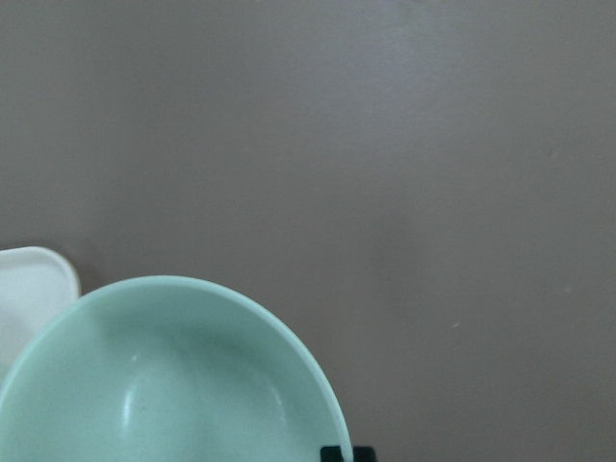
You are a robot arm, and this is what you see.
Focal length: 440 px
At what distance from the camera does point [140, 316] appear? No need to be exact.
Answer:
19 cm
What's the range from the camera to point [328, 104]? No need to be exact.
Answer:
32 cm
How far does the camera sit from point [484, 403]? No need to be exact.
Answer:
28 cm
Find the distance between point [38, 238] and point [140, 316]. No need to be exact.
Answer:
19 cm
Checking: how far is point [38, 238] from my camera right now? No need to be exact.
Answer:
33 cm
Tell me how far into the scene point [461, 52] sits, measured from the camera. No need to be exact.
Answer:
32 cm
